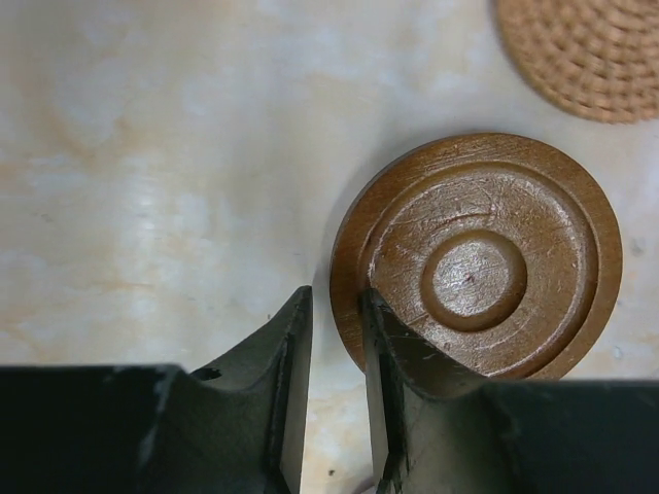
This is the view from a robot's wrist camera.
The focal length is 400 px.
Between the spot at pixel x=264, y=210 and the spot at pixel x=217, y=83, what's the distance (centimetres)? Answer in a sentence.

The 3D distance between the spot at pixel x=264, y=210 and the spot at pixel x=217, y=83 comes to 4.7 centimeters.

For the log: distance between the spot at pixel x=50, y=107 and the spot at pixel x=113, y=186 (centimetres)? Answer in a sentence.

The 3D distance between the spot at pixel x=50, y=107 and the spot at pixel x=113, y=186 comes to 3.3 centimeters.

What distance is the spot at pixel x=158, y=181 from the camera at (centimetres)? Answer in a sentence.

The z-distance from the camera to the spot at pixel x=158, y=181 is 14.7 centimeters.

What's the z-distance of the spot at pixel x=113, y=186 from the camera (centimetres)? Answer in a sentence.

Along the camera's viewing axis, the spot at pixel x=113, y=186 is 14.7 centimeters out.

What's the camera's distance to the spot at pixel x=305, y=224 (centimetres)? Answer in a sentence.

The distance between the camera and the spot at pixel x=305, y=224 comes out to 15.2 centimeters.

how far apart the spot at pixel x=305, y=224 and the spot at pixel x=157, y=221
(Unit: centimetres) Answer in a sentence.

A straight line from the spot at pixel x=305, y=224 to the spot at pixel x=157, y=221 would be 5.6 centimeters long.

